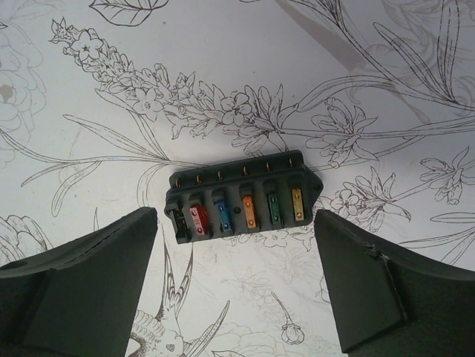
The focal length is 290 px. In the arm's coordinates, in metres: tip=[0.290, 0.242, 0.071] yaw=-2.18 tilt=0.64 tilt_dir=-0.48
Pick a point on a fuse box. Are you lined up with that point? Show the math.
Fuse box: pixel (241, 205)
Spot straight below the gripper: (236, 194)
Offset right in the picture ≈ 0.003 m
Offset up in the picture ≈ -0.006 m
Picture right, in the arm's axes = (cos(yaw), sin(yaw)) = (cos(-2.18), sin(-2.18)) = (-0.572, -0.820)
Picture up, in the arm's axes = (-sin(yaw), cos(yaw)) = (0.820, -0.572)
Move = offset right × picture right + offset up × picture up = 0.003 × (-0.572, -0.820) + (-0.006) × (0.820, -0.572) = (-0.007, 0.001) m
Goal = tip + move = (0.290, 0.242) + (-0.007, 0.001) = (0.283, 0.243) m
Distance to move = √((-0.007)² + 0.001²) = 0.007 m
Lined up (within 0.02 m)? 0.007 < 0.02, so yes
